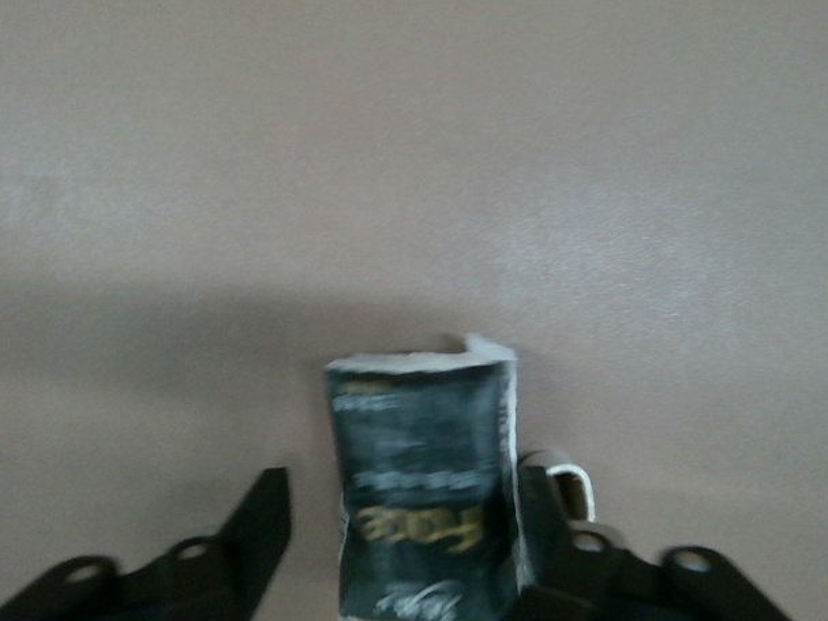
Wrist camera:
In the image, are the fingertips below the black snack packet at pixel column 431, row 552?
No.
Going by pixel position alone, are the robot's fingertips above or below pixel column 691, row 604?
Above.
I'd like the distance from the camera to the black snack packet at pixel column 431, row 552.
144 millimeters.
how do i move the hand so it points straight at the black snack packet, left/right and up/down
Right by 8 millimeters, down by 8 millimeters.
